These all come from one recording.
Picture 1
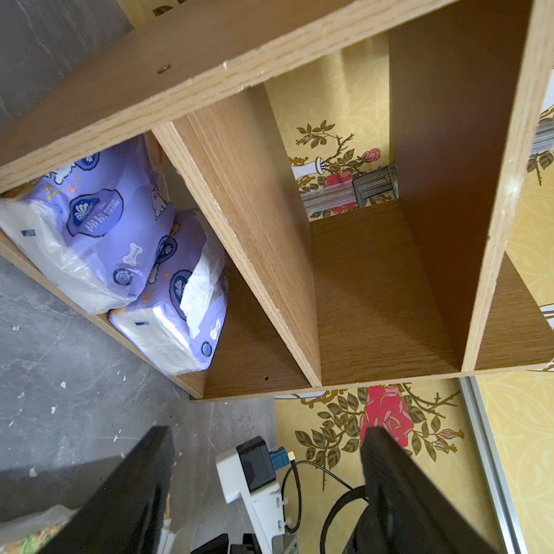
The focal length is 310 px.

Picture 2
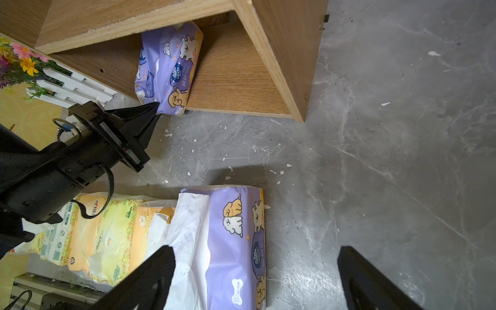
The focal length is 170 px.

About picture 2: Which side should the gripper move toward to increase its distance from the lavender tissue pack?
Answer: right
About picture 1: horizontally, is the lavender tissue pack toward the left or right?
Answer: left
